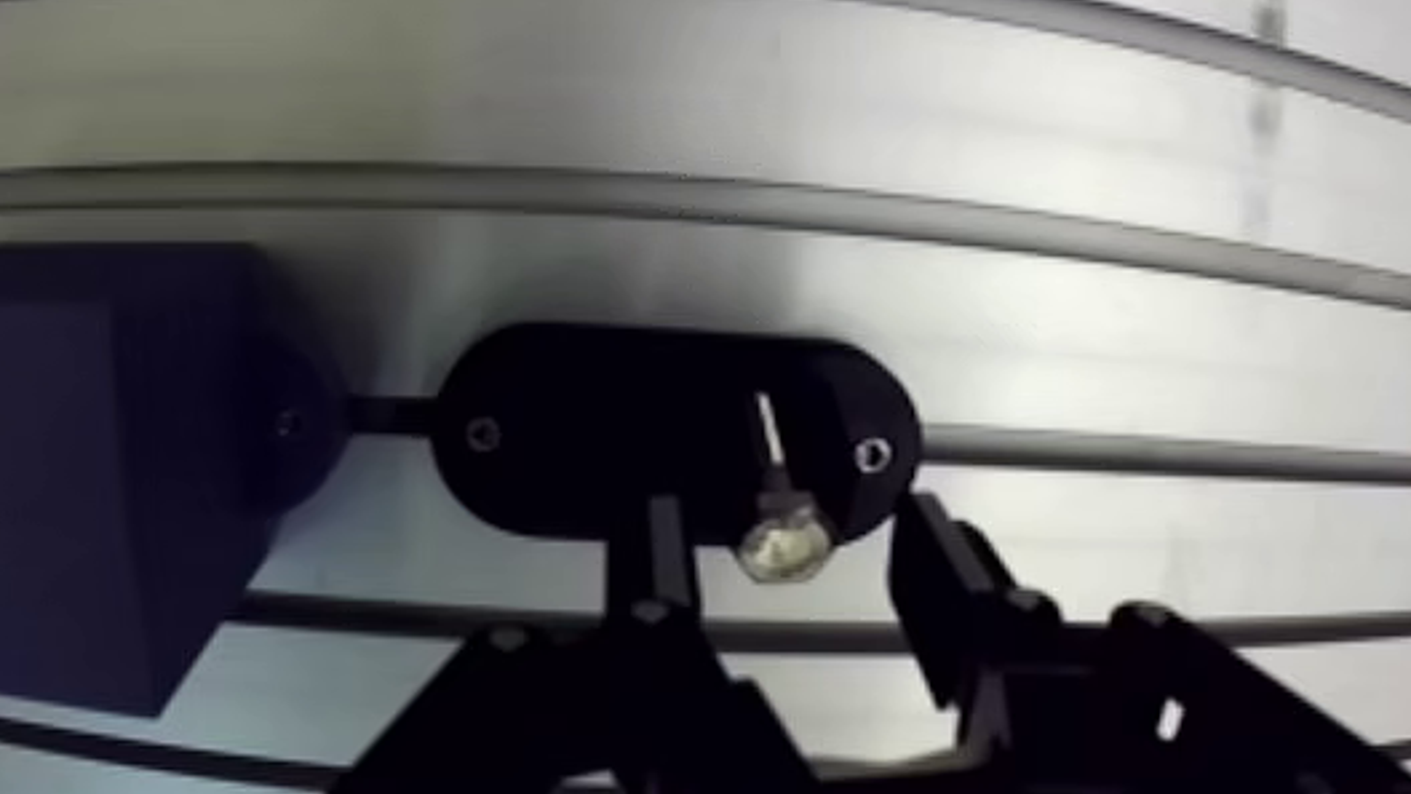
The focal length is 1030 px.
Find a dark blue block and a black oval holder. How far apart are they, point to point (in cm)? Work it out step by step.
Dark blue block: pixel (25, 471), depth ≈ 15.0 cm
Black oval holder: pixel (557, 431), depth ≈ 21.1 cm
Difference across the image ≈ 8.6 cm
Depth difference = 21.1 - 15.0 = 6.1 cm
Distance = √(difference across the image² + depth difference²) = √(8.6² + 6.1²) = 10.5 cm
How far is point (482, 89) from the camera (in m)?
0.201
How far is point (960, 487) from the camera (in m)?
0.227
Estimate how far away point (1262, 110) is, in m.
0.200
